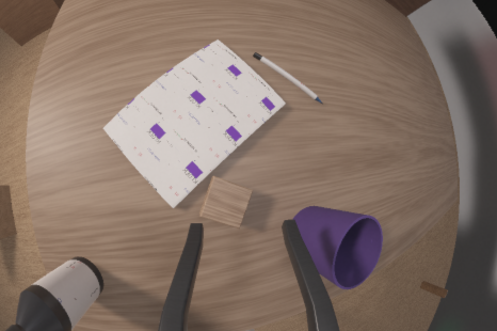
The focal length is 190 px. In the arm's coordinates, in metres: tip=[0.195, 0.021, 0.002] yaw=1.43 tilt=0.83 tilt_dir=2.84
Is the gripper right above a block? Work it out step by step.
Block: at (225, 202)
Spot straight below the gripper: (226, 211)
Gap right in the image ≈ -0.002 m
Gap up in the image ≈ 0.011 m
Image right, in the arm's axes = (cos(yaw), sin(yaw)) = (cos(1.43), sin(1.43)) = (0.140, 0.990)
Image up, in the arm's axes = (-sin(yaw), cos(yaw)) = (-0.990, 0.140)
Move = gap right × image right + gap up × image up = -0.002 × (0.140, 0.990) + 0.011 × (-0.990, 0.140) = (-0.011, 0.000) m
Goal = tip + move = (0.195, 0.021) + (-0.011, 0.000) = (0.184, 0.021) m
Distance to move = √((-0.011)² + 0.000²) = 0.011 m
Lined up (within 0.02 m)? 0.011 < 0.02, so yes
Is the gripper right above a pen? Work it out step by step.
Pen: at (287, 76)
Spot straight below the gripper: (226, 211)
Gap right in the image ≈ 0.104 m
Gap up in the image ≈ 0.197 m
Image right, in the arm's axes = (cos(yaw), sin(yaw)) = (cos(1.43), sin(1.43)) = (0.140, 0.990)
Image up, in the arm's axes = (-sin(yaw), cos(yaw)) = (-0.990, 0.140)
Move = gap right × image right + gap up × image up = 0.104 × (0.140, 0.990) + 0.197 × (-0.990, 0.140) = (-0.180, 0.131) m
Goal = tip + move = (0.195, 0.021) + (-0.180, 0.131) = (0.015, 0.152) m
Distance to move = √((-0.180)² + 0.131²) = 0.223 m
Lined up (within 0.02 m)? 0.223 ≥ 0.02, so no
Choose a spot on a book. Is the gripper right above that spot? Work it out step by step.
Book: at (192, 120)
Spot straight below the gripper: (226, 211)
Gap right in the image ≈ -0.038 m
Gap up in the image ≈ 0.113 m
Image right, in the arm's axes = (cos(yaw), sin(yaw)) = (cos(1.43), sin(1.43)) = (0.140, 0.990)
Image up, in the arm's axes = (-sin(yaw), cos(yaw)) = (-0.990, 0.140)
Move = gap right × image right + gap up × image up = -0.038 × (0.140, 0.990) + 0.113 × (-0.990, 0.140) = (-0.117, -0.022) m
Goal = tip + move = (0.195, 0.021) + (-0.117, -0.022) = (0.078, -0.001) m
Distance to move = √((-0.117)² + (-0.022)²) = 0.119 m
Lined up (within 0.02 m)? 0.119 ≥ 0.02, so no
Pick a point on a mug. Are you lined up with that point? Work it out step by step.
Mug: at (352, 250)
Spot straight below the gripper: (226, 211)
Gap right in the image ≈ 0.172 m
Gap up in the image ≈ -0.066 m
Image right, in the arm's axes = (cos(yaw), sin(yaw)) = (cos(1.43), sin(1.43)) = (0.140, 0.990)
Image up, in the arm's axes = (-sin(yaw), cos(yaw)) = (-0.990, 0.140)
Move = gap right × image right + gap up × image up = 0.172 × (0.140, 0.990) + (-0.066) × (-0.990, 0.140) = (0.089, 0.161) m
Goal = tip + move = (0.195, 0.021) + (0.089, 0.161) = (0.284, 0.182) m
Distance to move = √(0.089² + 0.161²) = 0.184 m
Lined up (within 0.02 m)? 0.184 ≥ 0.02, so no
